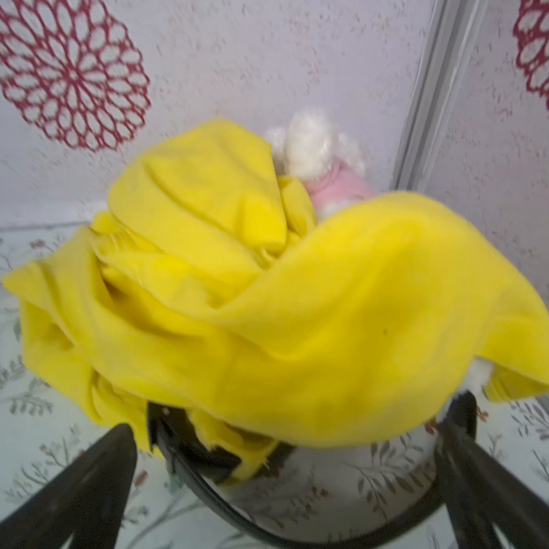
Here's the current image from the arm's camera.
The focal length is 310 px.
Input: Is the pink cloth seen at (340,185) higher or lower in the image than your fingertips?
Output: Higher
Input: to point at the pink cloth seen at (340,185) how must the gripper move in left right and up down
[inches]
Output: Right 1.9 in / up 0.9 in
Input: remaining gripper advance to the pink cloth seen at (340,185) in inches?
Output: Roughly 9.1 in
